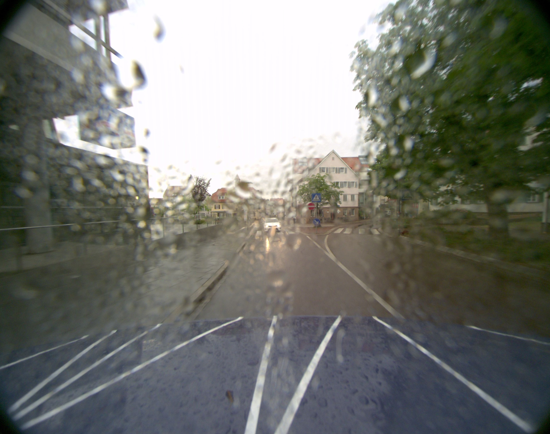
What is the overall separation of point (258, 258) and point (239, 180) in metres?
69.2

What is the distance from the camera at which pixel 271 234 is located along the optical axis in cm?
1859

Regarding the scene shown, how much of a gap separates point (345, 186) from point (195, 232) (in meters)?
32.0

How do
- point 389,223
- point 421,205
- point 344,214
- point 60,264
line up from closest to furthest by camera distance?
point 60,264, point 389,223, point 421,205, point 344,214

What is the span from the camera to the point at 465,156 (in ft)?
27.3

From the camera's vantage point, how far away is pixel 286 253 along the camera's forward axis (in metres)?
8.51

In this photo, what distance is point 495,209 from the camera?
7962mm

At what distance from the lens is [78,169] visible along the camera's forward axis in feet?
26.9

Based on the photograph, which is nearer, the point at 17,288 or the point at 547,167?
the point at 17,288

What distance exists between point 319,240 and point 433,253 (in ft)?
18.6

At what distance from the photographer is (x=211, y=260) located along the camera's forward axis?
7.23 m

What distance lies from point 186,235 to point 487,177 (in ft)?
43.4

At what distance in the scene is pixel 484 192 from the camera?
829 cm

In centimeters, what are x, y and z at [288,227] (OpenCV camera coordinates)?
(166, 115, 2623)

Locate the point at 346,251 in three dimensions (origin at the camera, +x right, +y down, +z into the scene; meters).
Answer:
(3.10, 1.43, 8.44)

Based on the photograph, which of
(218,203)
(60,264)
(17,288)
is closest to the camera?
(17,288)

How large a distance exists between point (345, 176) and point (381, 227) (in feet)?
54.7

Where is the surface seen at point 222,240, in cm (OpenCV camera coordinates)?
(-374, 148, 1351)

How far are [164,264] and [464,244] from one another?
38.2 ft

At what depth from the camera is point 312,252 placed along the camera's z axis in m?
8.55

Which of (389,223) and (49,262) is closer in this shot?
(49,262)

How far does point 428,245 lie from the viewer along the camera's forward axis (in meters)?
8.96

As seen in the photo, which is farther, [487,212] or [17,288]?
[487,212]
